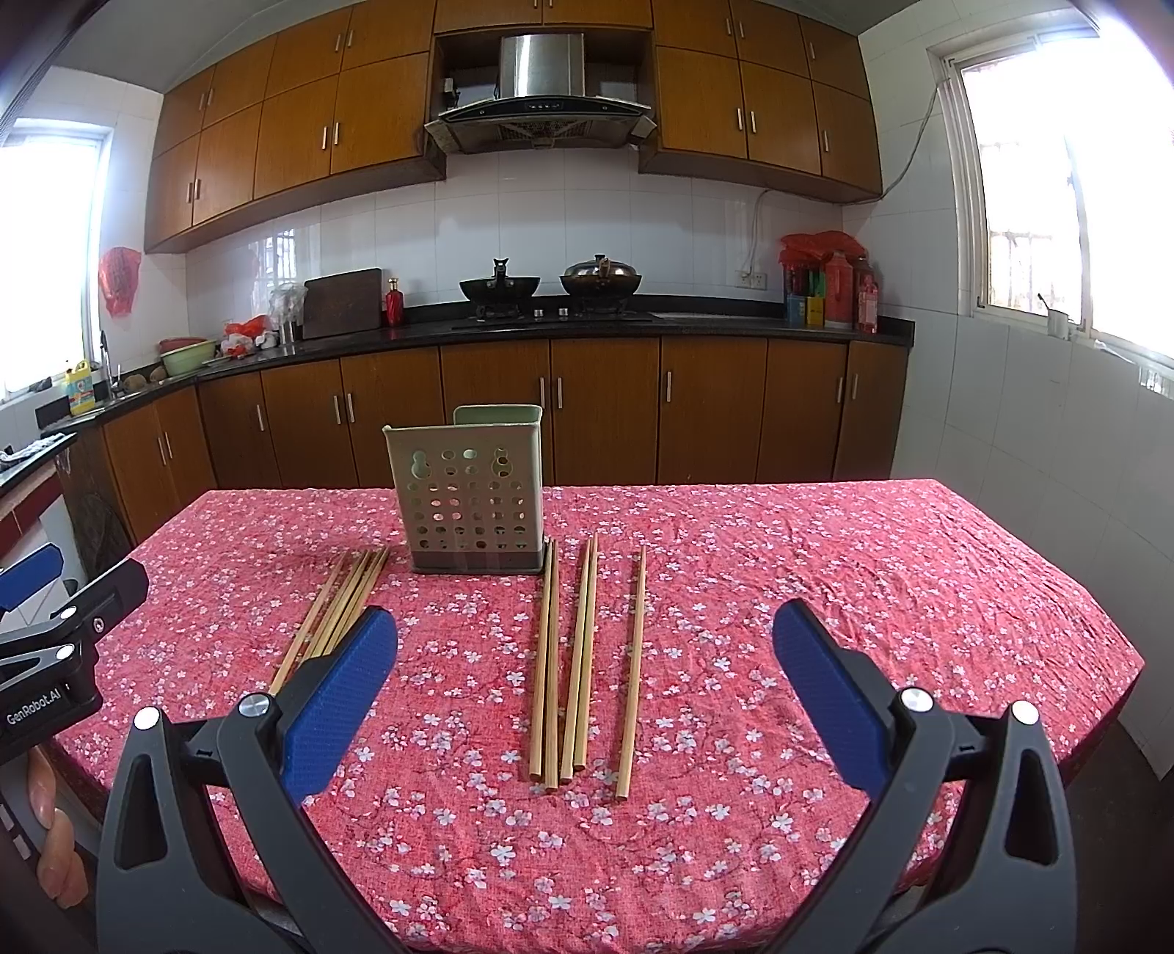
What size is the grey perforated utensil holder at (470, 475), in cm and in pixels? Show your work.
Physical size ≈ 15.7 cm
Edges: (462, 406), (465, 573)
Apparent size = √((465 - 462)² + (573 - 406)²) = 167 px
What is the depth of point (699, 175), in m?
1.721
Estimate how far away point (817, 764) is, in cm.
20.8
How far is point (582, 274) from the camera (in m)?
1.603
